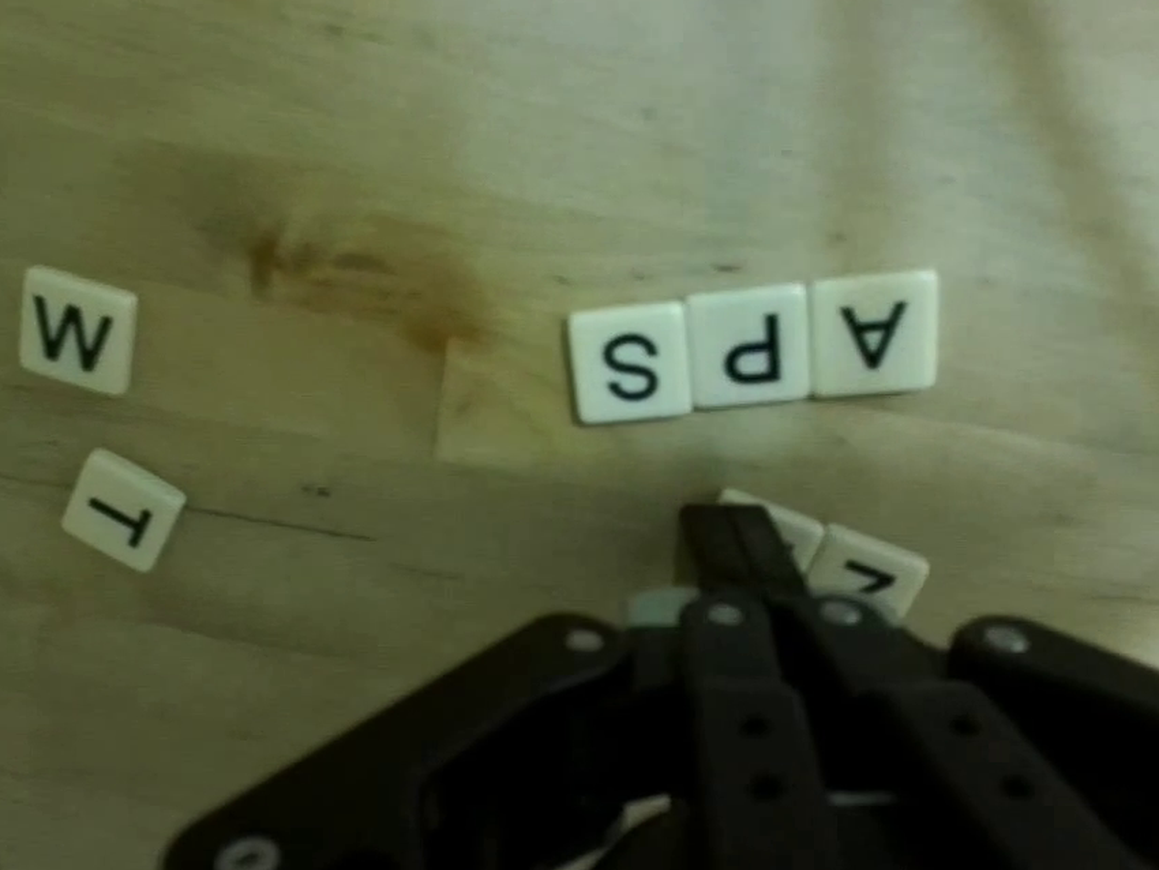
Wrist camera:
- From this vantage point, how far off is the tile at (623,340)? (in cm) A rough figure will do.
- The camera is 16 cm from the tile at (623,340).
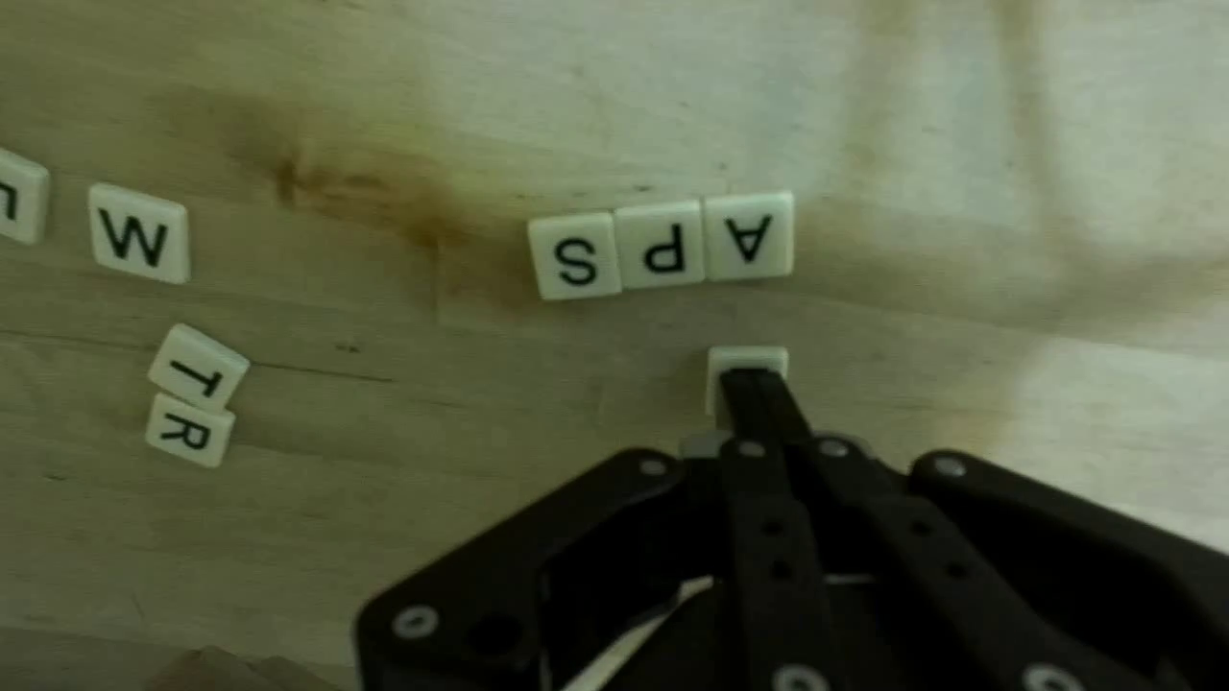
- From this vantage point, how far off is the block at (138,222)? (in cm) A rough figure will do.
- The camera is 15 cm from the block at (138,222).
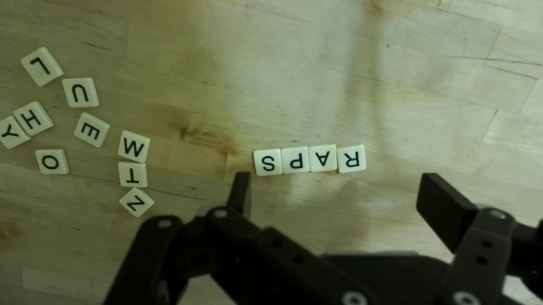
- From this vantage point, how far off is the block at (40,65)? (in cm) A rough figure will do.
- The camera is 20 cm from the block at (40,65).
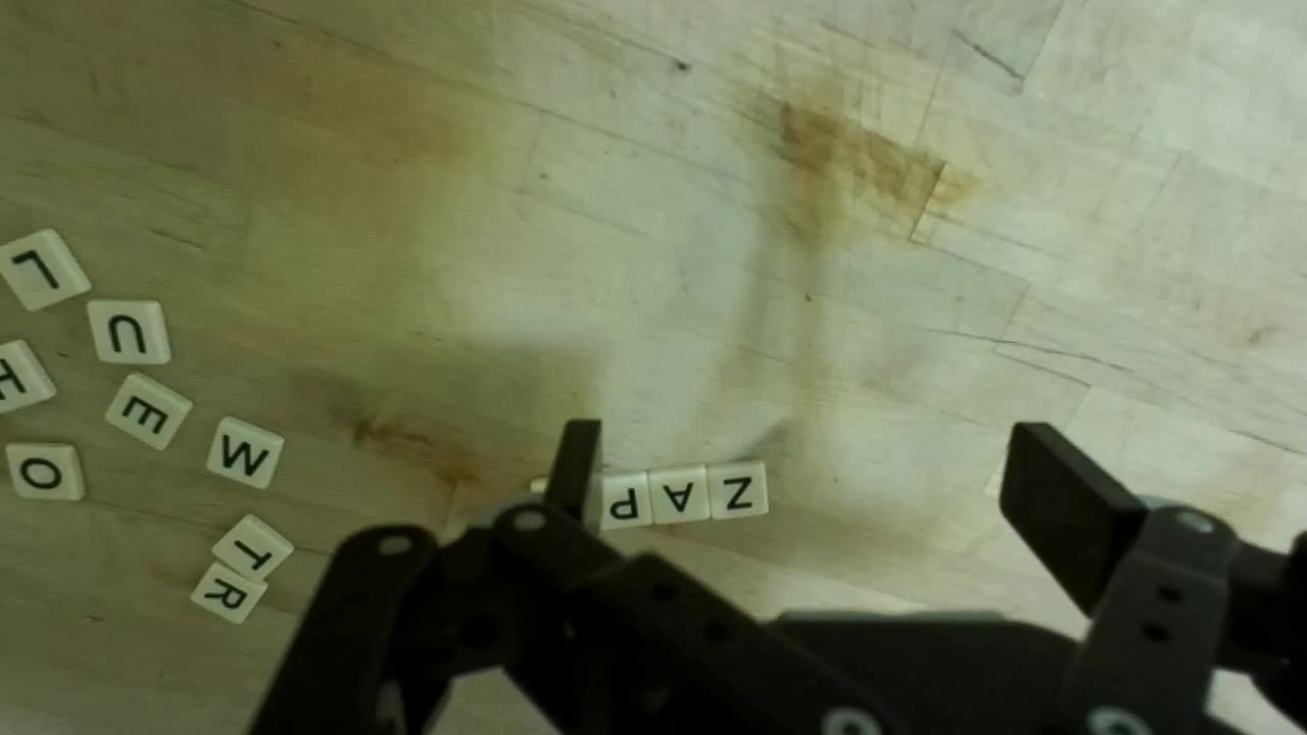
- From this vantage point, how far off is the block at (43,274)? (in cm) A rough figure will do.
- The camera is 21 cm from the block at (43,274).
